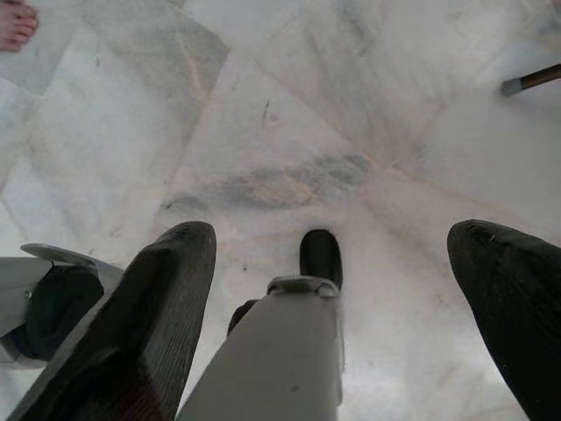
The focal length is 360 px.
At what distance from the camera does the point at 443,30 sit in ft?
2.013

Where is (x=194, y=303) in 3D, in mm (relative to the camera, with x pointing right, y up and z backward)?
(-20, -22, -82)

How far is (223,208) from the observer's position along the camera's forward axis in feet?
2.177

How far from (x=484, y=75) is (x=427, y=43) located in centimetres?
11.2

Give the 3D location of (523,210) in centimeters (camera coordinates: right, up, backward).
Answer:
(40.8, 0.0, -59.1)

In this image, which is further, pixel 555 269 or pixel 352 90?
pixel 352 90

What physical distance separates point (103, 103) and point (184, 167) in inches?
8.66

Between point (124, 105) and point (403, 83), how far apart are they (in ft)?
1.750

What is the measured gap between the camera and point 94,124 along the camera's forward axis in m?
0.712

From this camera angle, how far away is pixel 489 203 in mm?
598

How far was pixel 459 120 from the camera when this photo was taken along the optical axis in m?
0.607

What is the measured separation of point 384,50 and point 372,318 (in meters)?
0.475

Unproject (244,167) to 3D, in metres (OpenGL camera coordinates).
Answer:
(-0.067, 0.077, -0.660)

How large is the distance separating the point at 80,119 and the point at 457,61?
0.725m

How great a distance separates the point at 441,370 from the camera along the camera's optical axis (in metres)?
0.607

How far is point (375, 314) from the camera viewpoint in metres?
0.619

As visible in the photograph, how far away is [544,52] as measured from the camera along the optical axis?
58.9 cm

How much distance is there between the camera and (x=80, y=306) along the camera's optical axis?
323 mm

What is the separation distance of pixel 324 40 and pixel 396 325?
0.524 meters

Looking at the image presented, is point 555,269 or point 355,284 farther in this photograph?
point 355,284
